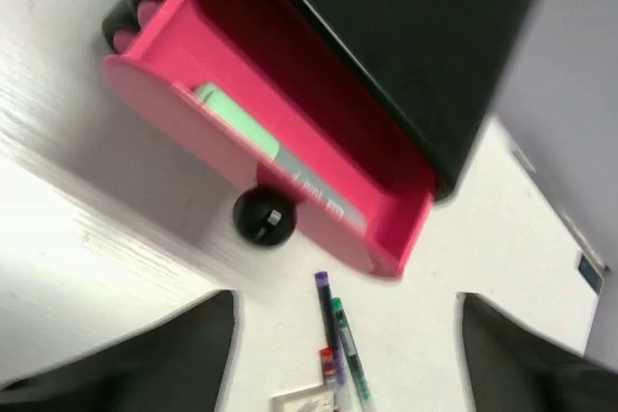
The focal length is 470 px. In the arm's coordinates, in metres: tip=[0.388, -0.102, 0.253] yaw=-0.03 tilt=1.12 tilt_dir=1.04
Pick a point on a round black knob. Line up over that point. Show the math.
Round black knob: at (264, 214)
Going straight down, the gripper lands at: (114, 278)
Gap right in the image: about 0.017 m
Gap up in the image: about 0.035 m
Image right, in the arm's axes = (cos(yaw), sin(yaw)) = (cos(-0.03), sin(-0.03)) = (1.000, -0.030)
Image up, in the arm's axes = (-sin(yaw), cos(yaw)) = (0.030, 1.000)
Move = gap right * image right + gap up * image up = 0.017 * (1.000, -0.030) + 0.035 * (0.030, 1.000) = (0.018, 0.034) m
Goal = tip + move = (0.388, -0.102) + (0.018, 0.034) = (0.406, -0.068) m
Distance to move = sqrt(0.018^2 + 0.034^2) = 0.038 m
Lined up before the move (within 0.02 m)? 0.038 >= 0.02, so no
